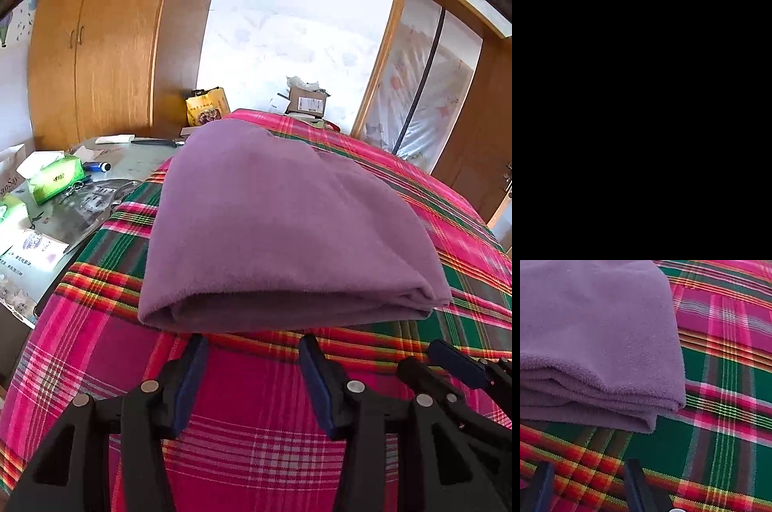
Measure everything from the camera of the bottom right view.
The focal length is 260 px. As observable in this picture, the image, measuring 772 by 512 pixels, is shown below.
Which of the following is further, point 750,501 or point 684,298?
point 684,298

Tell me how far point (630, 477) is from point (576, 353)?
6.6cm

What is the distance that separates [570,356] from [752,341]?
7.10 inches

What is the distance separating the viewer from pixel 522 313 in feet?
0.498

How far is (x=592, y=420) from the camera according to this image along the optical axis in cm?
14.5

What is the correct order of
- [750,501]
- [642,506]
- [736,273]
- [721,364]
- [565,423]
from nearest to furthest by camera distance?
1. [642,506]
2. [750,501]
3. [565,423]
4. [721,364]
5. [736,273]

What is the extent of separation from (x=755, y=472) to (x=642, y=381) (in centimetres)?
8.5

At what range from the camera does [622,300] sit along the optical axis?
176 mm

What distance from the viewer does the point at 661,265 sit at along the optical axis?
360 millimetres

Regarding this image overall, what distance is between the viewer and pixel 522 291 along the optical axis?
16.9 centimetres

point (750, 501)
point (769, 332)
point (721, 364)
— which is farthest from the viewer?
point (769, 332)

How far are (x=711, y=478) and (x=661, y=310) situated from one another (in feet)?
0.349

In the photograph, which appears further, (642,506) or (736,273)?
(736,273)

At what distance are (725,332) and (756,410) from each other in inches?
3.71

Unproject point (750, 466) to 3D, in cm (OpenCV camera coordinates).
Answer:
(6.3, 4.5, 13.8)

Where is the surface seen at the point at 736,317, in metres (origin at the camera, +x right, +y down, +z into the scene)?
(0.101, -0.074, 0.264)

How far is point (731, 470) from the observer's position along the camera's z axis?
135mm

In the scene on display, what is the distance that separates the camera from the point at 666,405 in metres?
0.128

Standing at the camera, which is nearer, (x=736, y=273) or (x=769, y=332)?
(x=769, y=332)

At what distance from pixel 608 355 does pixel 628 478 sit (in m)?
0.063

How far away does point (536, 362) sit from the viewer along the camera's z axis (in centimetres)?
11.3

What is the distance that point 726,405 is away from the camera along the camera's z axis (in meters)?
0.170

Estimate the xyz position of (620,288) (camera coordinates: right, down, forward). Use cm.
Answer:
(-1.8, -7.5, 18.9)
